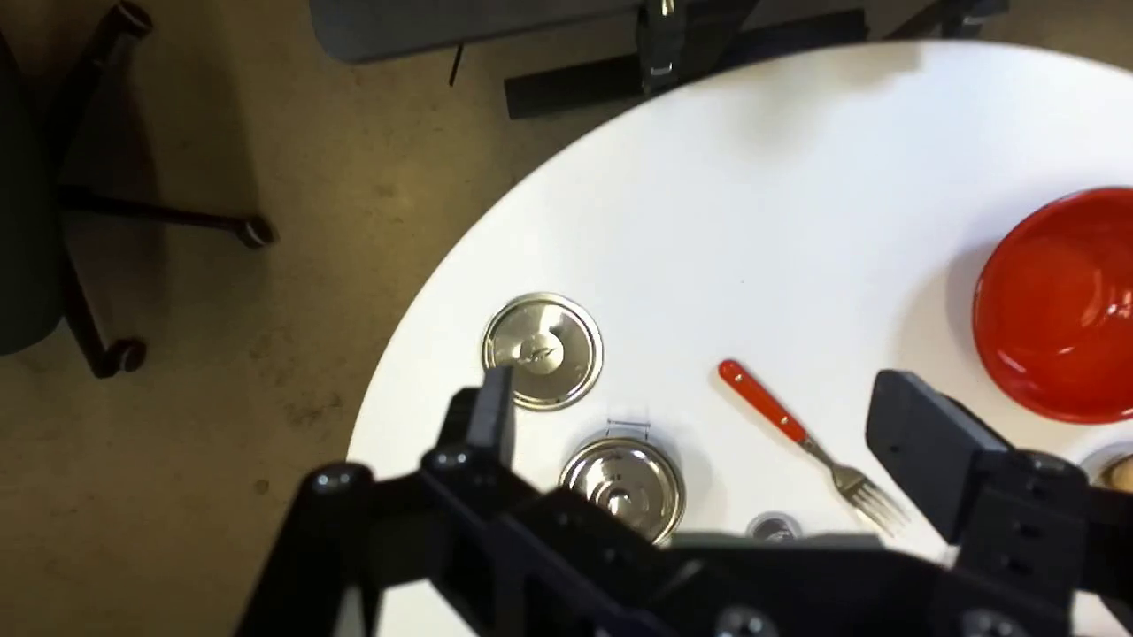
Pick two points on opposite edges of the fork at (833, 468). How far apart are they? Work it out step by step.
Real size ≈ 19.7 cm
Opposite edges: (718, 366), (900, 527)
Size in the image = √((900 − 718)² + (527 − 366)²) = 243 px
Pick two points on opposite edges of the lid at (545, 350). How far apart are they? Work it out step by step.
Real size ≈ 9.7 cm
Opposite edges: (505, 307), (584, 393)
Size in the image = √((584 − 505)² + (393 − 307)²) = 117 px
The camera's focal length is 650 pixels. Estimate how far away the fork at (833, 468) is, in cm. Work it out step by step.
Depth = focal length × real size / size in the image = 650 × 19.7 / 243 = 52.7 cm
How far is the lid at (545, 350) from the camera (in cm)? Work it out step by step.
Depth = focal length × real size / size in the image = 650 × 9.7 / 117 = 53.9 cm
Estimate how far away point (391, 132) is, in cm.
142.1
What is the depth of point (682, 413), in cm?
53.2
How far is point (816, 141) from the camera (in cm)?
48.7
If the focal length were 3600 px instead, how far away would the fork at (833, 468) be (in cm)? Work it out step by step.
Depth = focal length × real size / size in the image = 3600 × 19.7 / 243 = 291.9 cm
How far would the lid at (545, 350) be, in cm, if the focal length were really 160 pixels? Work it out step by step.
Depth = focal length × real size / size in the image = 160 × 9.7 / 117 = 13.3 cm
